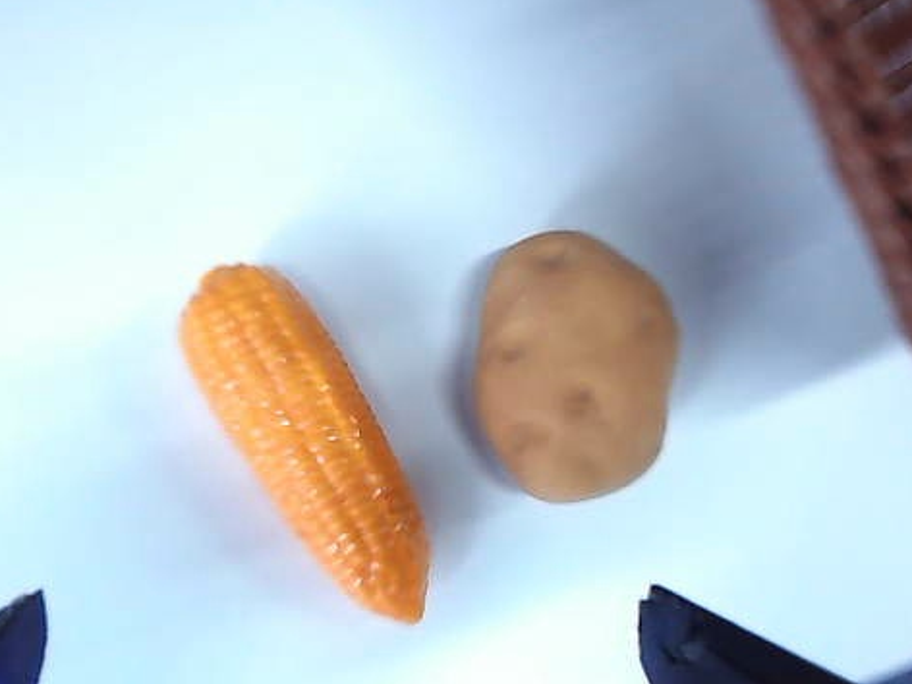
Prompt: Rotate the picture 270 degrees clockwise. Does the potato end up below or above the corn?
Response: above

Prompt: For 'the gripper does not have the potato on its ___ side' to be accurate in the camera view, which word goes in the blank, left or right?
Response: left

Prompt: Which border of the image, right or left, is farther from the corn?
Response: right

